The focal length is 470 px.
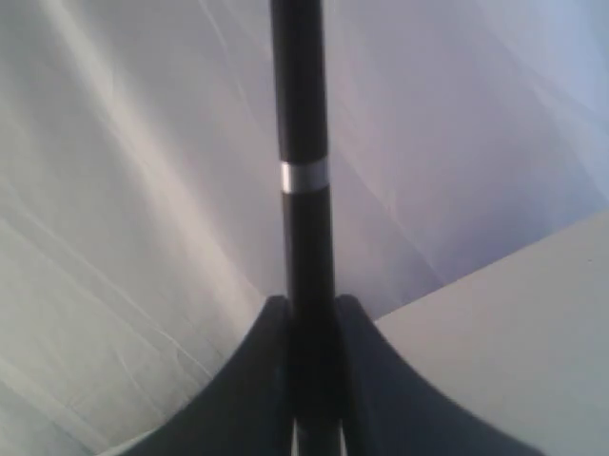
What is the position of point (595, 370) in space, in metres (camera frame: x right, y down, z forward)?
(0.265, 0.148, 0.429)

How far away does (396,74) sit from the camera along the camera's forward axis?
1.949ft

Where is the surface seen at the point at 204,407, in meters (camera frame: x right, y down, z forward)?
(-0.015, 0.031, 0.073)

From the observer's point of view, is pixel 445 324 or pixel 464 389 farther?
pixel 445 324

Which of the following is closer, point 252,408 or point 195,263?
point 252,408

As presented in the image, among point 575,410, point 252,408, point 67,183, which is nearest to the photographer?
point 252,408

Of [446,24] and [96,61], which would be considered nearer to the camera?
[446,24]

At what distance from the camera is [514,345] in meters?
0.505

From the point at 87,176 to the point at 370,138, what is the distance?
428mm

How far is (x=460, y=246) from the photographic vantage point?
69.4cm

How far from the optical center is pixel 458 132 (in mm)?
621

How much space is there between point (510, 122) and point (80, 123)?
23.14 inches

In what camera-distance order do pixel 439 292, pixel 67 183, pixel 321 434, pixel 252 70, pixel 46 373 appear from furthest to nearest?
pixel 46 373 → pixel 67 183 → pixel 439 292 → pixel 252 70 → pixel 321 434

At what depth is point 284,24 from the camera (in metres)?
0.084

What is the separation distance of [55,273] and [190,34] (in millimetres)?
491

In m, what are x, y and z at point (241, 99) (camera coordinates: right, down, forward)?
(-0.083, -0.145, 0.625)

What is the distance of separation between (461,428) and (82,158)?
2.407 feet

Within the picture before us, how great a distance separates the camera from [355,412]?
0.265ft

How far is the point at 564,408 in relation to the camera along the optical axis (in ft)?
1.374

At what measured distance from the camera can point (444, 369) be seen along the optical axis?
53.8 centimetres

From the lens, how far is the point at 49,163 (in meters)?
0.712

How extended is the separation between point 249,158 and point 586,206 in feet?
1.534

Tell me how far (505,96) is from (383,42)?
170 mm
